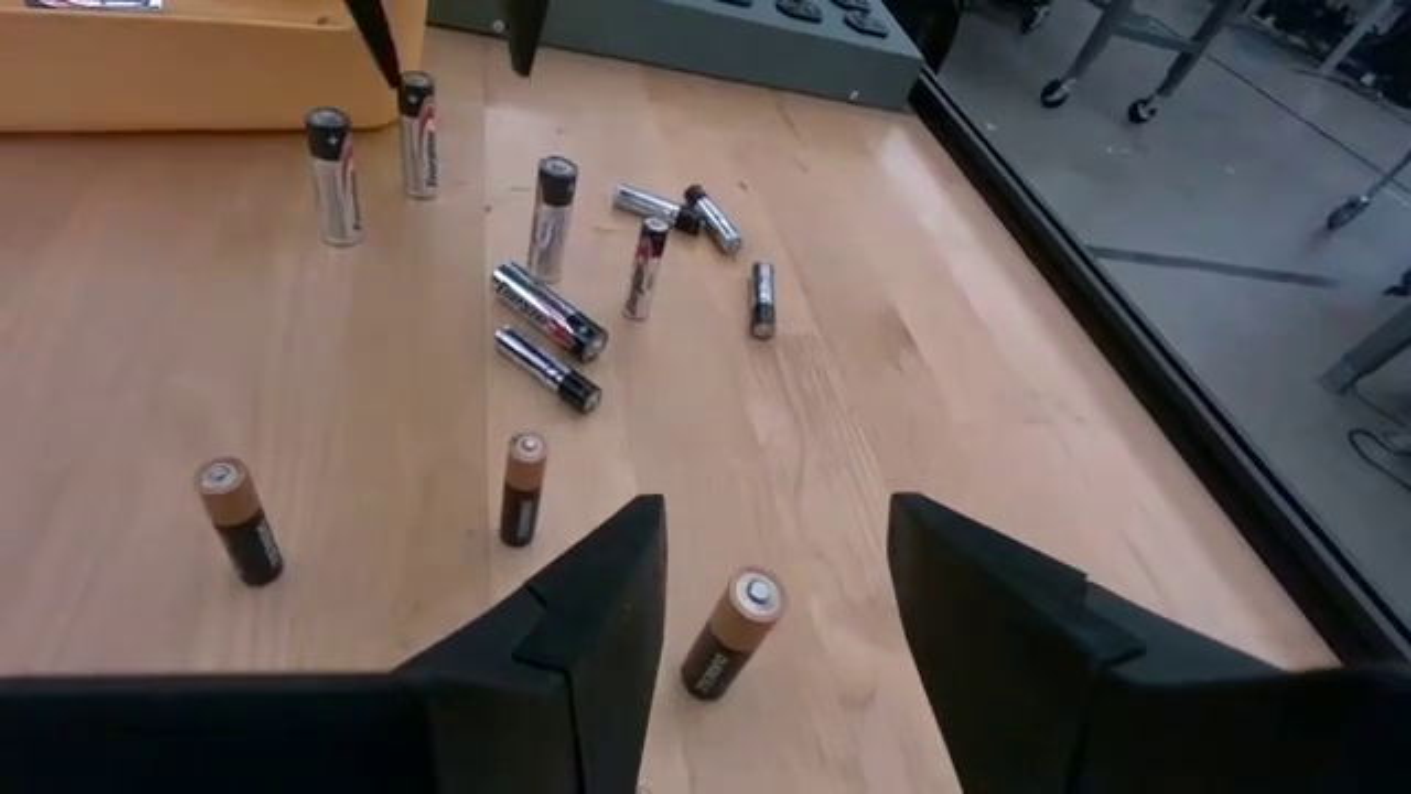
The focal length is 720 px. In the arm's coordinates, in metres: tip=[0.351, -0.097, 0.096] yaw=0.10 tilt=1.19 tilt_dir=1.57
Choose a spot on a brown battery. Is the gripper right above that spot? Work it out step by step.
Brown battery: pixel (746, 614)
Where the gripper would land: (647, 764)
Gap right in the picture ≈ 0.012 m
Gap up in the picture ≈ 0.017 m
Picture right, in the arm's axes = (cos(yaw), sin(yaw)) = (cos(0.10), sin(0.10)) = (0.995, 0.100)
Picture up, in the arm's axes = (-sin(yaw), cos(yaw)) = (-0.100, 0.995)
Move = gap right · picture right + gap up · picture up = 0.012 · (0.995, 0.100) + 0.017 · (-0.100, 0.995) = (0.010, 0.018) m
New position = tip + move = (0.351, -0.097) + (0.010, 0.018) = (0.361, -0.079) m
Length of the move = √(0.010² + 0.018²) = 0.021 m
Lined up (within 0.02 m)? 0.021 ≥ 0.02, so no
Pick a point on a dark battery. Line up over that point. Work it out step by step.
Dark battery: pixel (532, 298)
Where the gripper would land: (647, 764)
Gap right in the picture ≈ -0.056 m
Gap up in the picture ≈ 0.150 m
Picture right, in the arm's axes = (cos(yaw), sin(yaw)) = (cos(0.10), sin(0.10)) = (0.995, 0.100)
Picture up, in the arm's axes = (-sin(yaw), cos(yaw)) = (-0.100, 0.995)
Move = gap right · picture right + gap up · picture up = -0.056 · (0.995, 0.100) + 0.150 · (-0.100, 0.995) = (-0.071, 0.144) m
New position = tip + move = (0.351, -0.097) + (-0.071, 0.144) = (0.280, 0.047) m
Length of the move = √((-0.071)² + 0.144²) = 0.161 m
Lined up already (within 0.02 m)? 0.161 ≥ 0.02, so no
